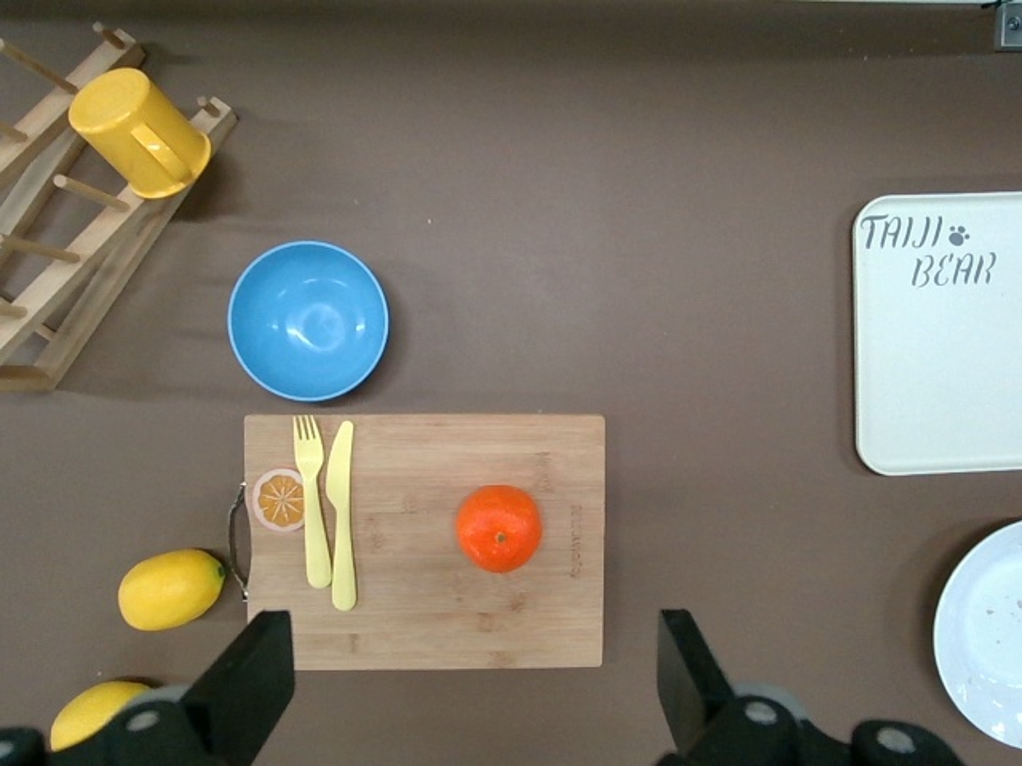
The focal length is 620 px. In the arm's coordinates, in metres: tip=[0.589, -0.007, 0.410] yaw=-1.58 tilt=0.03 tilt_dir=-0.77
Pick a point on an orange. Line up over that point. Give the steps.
Orange: at (499, 522)
Where the gripper would land: (497, 428)
Gap right in the picture ≈ 0.001 m
Gap up in the picture ≈ -0.071 m
Picture right, in the arm's axes = (cos(yaw), sin(yaw)) = (cos(-1.58), sin(-1.58)) = (-0.009, -1.000)
Picture up, in the arm's axes = (-sin(yaw), cos(yaw)) = (1.000, -0.009)
Move = gap right × picture right + gap up × picture up = 0.001 × (-0.009, -1.000) + (-0.071) × (1.000, -0.009) = (-0.071, 0.000) m
New position = tip + move = (0.589, -0.007) + (-0.071, 0.000) = (0.518, -0.007) m
Distance to move = √((-0.071)² + 0.000²) = 0.071 m
Lined up already (within 0.02 m)? 0.071 ≥ 0.02, so no
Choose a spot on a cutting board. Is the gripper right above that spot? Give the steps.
Cutting board: at (431, 610)
Where the gripper would land: (497, 428)
Gap right in the picture ≈ -0.064 m
Gap up in the picture ≈ -0.169 m
Picture right, in the arm's axes = (cos(yaw), sin(yaw)) = (cos(-1.58), sin(-1.58)) = (-0.009, -1.000)
Picture up, in the arm's axes = (-sin(yaw), cos(yaw)) = (1.000, -0.009)
Move = gap right × picture right + gap up × picture up = -0.064 × (-0.009, -1.000) + (-0.169) × (1.000, -0.009) = (-0.168, 0.066) m
New position = tip + move = (0.589, -0.007) + (-0.168, 0.066) = (0.421, 0.059) m
Distance to move = √((-0.168)² + 0.066²) = 0.180 m
Lined up (within 0.02 m)? 0.180 ≥ 0.02, so no
